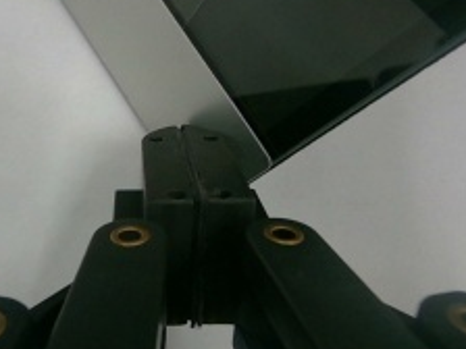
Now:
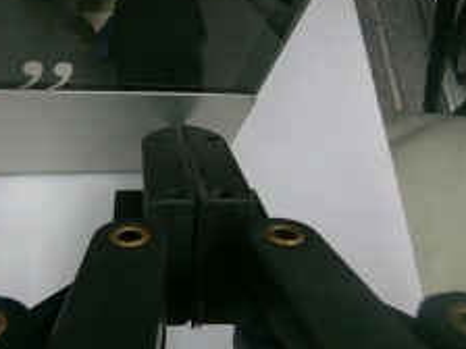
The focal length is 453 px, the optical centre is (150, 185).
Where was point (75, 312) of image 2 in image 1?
on the gripper
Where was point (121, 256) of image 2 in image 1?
on the gripper
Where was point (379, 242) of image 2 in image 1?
out of view
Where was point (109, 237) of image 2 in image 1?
on the gripper
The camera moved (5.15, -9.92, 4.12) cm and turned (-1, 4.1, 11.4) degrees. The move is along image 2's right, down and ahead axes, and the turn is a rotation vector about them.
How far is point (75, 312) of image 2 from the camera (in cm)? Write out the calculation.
In image 1: it moves with the camera, so can't triangulate
Estimated depth ≈ 5.8 cm
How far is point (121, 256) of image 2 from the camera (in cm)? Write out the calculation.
In image 1: it moves with the camera, so can't triangulate
Estimated depth ≈ 6.8 cm
